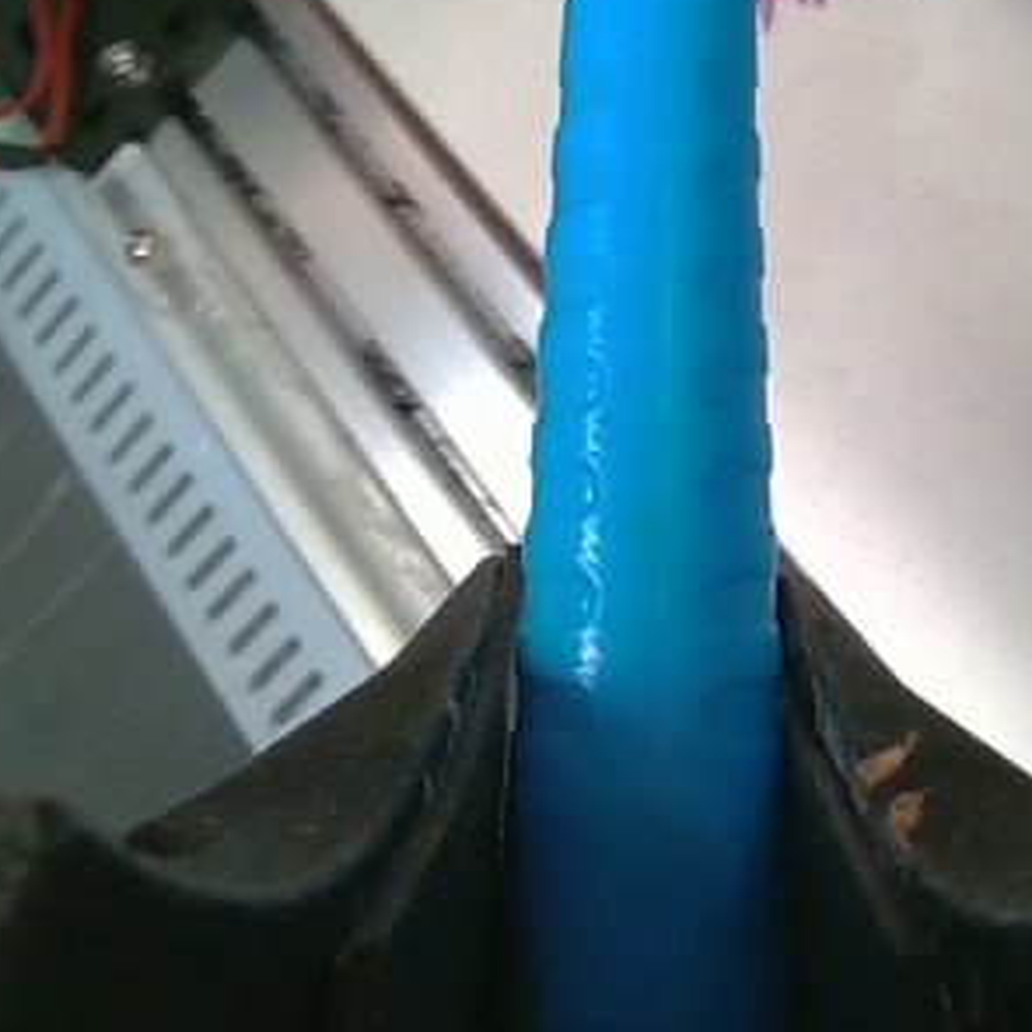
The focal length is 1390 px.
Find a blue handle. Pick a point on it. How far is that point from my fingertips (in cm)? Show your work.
Where the fingertips would meet: pixel (653, 599), depth ~ 14.9 cm
Blue handle: pixel (645, 799), depth ~ 10.2 cm
Forward = object depth - fingertip depth = 10.2 - 14.9 = -4.7 cm
Right of the fingertips ~ 0.0 cm
Down from the fingertips ~ 0.9 cm
Distance = sqrt(forward**2 + right**2 + down**2) = sqrt((-4.7)**2 + 0.0**2 + 0.9**2) = 4.8 cm
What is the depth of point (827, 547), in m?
0.292
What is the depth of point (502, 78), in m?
0.336
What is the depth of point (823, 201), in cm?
30.1
